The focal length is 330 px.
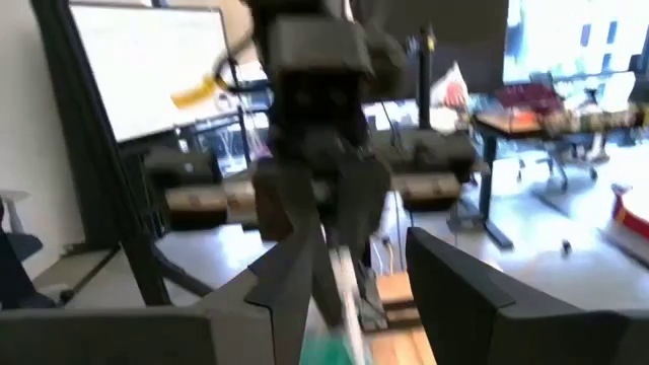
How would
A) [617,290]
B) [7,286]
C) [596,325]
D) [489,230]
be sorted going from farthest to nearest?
[489,230] → [617,290] → [7,286] → [596,325]

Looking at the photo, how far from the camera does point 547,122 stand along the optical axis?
199.3cm

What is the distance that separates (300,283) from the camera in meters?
0.084

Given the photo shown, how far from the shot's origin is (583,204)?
264.9 centimetres

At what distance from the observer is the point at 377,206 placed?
6.60 inches

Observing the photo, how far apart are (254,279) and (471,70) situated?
12.037 ft

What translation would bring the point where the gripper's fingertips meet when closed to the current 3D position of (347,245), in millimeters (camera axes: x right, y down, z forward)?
(-3, 10, 42)

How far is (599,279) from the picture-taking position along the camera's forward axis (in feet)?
6.066

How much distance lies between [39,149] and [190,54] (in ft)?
4.408

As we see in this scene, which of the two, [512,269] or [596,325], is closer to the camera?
[596,325]

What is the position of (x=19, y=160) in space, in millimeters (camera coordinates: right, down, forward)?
(-2189, -161, 2287)

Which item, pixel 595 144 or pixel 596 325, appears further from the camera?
pixel 595 144

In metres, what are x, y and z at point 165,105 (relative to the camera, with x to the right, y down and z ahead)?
(-1.361, -0.640, 2.692)

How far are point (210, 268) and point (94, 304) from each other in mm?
711

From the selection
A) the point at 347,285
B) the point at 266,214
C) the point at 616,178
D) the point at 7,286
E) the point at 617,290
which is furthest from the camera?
the point at 616,178

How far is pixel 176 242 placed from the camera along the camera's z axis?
2.726 metres

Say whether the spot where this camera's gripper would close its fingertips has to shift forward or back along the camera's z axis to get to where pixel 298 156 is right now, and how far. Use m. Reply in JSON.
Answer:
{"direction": "forward", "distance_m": 0.069}

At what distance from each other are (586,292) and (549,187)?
1500mm

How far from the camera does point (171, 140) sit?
286.0 centimetres

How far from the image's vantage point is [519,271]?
6.534 ft

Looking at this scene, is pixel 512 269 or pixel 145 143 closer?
pixel 512 269

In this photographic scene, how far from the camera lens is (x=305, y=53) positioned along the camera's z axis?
15.4 centimetres

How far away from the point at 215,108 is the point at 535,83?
2672 mm

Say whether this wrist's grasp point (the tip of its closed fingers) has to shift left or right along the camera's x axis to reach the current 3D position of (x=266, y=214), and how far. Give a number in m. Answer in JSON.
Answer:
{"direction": "left", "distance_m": 0.045}

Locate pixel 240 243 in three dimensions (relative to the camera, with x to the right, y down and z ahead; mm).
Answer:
(-718, 481, 2617)

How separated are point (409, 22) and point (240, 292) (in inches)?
139.33

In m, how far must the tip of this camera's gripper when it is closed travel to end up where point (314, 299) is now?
0.050
